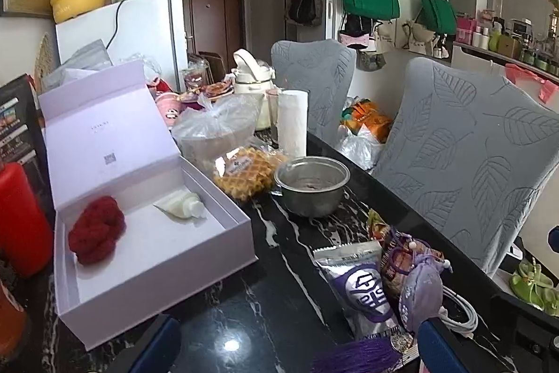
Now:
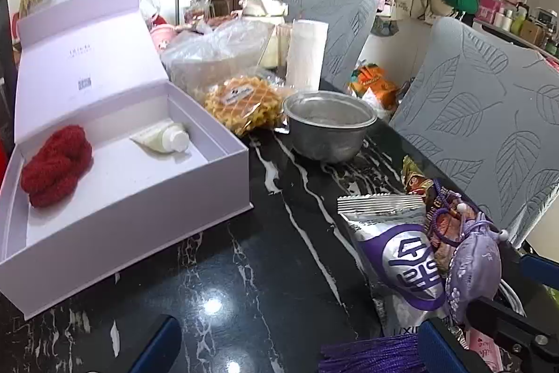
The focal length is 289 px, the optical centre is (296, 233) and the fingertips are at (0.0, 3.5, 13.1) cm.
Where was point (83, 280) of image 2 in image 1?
[134, 319]
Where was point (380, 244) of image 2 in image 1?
[343, 280]
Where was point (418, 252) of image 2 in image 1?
[370, 283]
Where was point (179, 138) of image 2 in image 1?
[196, 207]
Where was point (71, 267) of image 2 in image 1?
[126, 310]
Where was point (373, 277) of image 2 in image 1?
[343, 303]
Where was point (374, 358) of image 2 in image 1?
[345, 356]
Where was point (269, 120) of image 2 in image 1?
[266, 185]
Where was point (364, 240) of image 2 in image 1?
[333, 278]
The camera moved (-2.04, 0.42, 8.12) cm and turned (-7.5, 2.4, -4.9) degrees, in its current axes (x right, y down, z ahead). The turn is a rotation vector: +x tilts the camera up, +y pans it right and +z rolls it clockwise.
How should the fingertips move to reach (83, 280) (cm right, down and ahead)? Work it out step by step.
Match in image 1: (134, 319)
Lens distortion: too large to triangulate
Depth by eye ≈ 17.0 cm
Right of the camera ≈ -15.7 cm
Down from the camera ≈ 3.5 cm
Offset = (right, down, depth) - fingertips = (-15.7, 3.5, 17.0) - (0.0, 3.5, 13.1) = (-15.7, 0.0, 3.9) cm
Would the fingertips close on that exact spot? no
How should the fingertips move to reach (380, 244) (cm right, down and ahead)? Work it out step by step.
Match in image 1: (343, 280)
Lens distortion: small
Corrected for the turn = (343, 280) rotated by (7.5, -2.4, 4.9) degrees = (328, 245)
Disparity in x = 328 - 380 = -52 px
Pixels from centre = 328 - 296 = 32 px
Depth = (focal length · move right - pixels from centre · move ahead) / disparity = (289 · (-2.04) - 32 · 8.12) / (-52) = (-589.56 - 259.84) / (-52) = -849.4 / (-52) = 16.3 cm
Right of the camera ≈ 4.9 cm
Down from the camera ≈ 0.6 cm
Offset = (right, down, depth) - fingertips = (4.9, 0.6, 16.3) - (0.0, 3.5, 13.1) = (4.9, -2.9, 3.2) cm
Would the fingertips close on that exact spot? no
